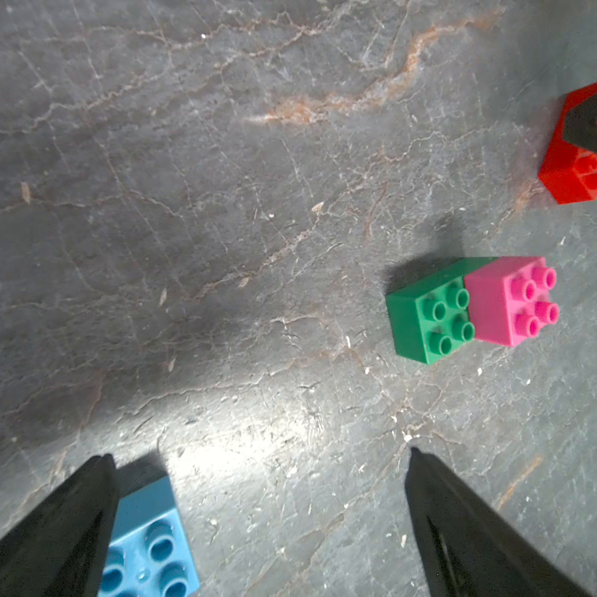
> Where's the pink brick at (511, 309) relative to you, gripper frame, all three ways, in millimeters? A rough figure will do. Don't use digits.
right one hundred fourteen millimetres, then up fourteen millimetres, then forward sixty-seven millimetres
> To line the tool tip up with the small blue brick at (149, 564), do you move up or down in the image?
down
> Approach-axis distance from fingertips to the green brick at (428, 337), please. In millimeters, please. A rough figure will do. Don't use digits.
sixty-eight millimetres
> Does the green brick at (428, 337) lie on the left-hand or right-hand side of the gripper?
right
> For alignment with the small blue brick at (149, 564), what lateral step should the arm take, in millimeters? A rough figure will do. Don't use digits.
left thirty-five millimetres
